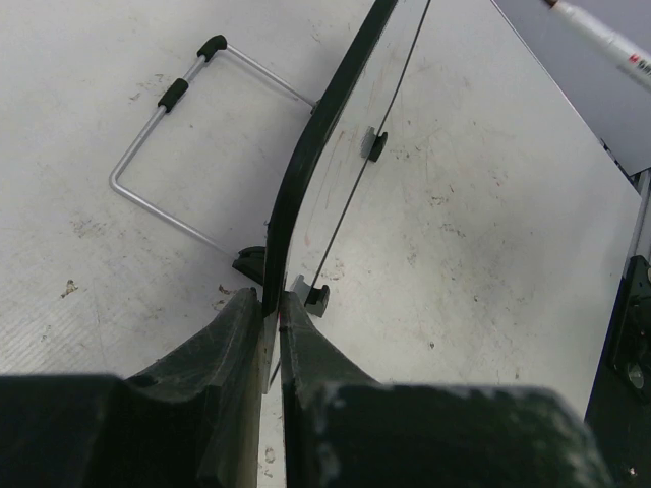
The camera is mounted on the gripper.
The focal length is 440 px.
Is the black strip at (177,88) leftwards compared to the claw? yes
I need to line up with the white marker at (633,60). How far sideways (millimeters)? Looks like 156mm right.
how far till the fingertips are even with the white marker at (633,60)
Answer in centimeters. Close to 10cm.
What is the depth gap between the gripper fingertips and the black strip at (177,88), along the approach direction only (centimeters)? Still 21cm.
